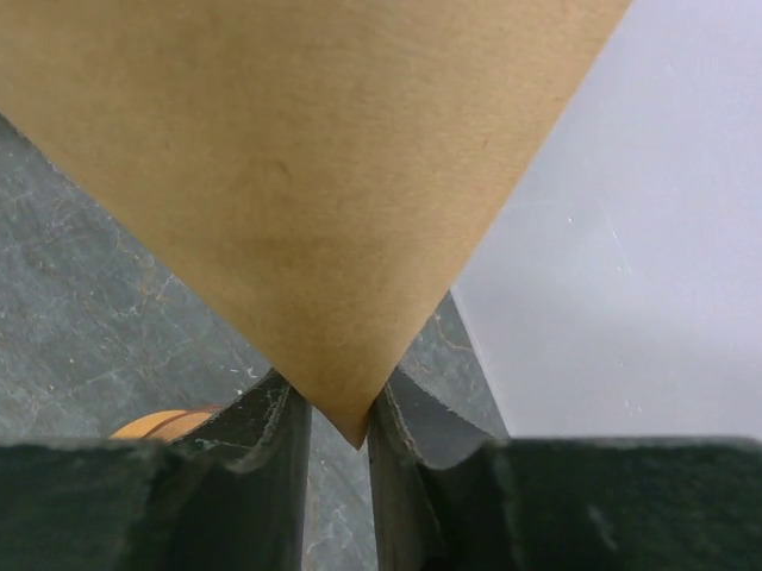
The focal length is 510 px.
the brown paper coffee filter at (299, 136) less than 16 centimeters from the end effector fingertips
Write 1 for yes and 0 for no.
1
